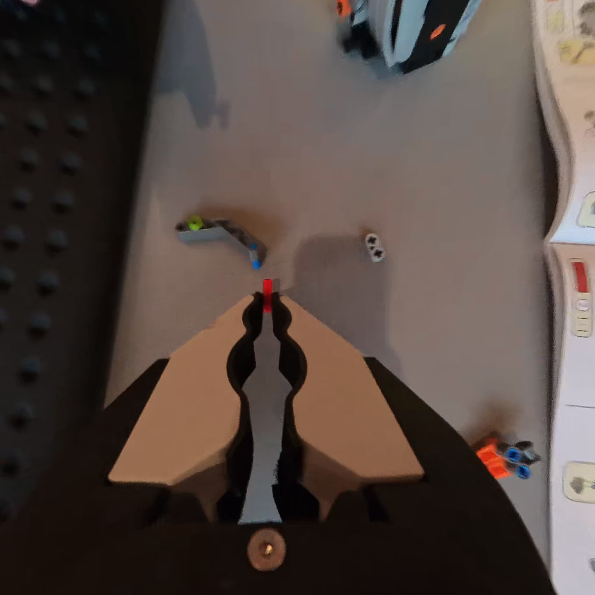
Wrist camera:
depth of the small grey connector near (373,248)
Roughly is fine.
The depth of the small grey connector near (373,248) is 18 cm.

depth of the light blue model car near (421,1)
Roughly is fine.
The depth of the light blue model car near (421,1) is 17 cm.

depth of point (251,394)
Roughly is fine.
The depth of point (251,394) is 17 cm.

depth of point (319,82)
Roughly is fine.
The depth of point (319,82) is 21 cm.

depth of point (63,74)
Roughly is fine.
The depth of point (63,74) is 18 cm.

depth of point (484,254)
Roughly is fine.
The depth of point (484,254) is 19 cm.

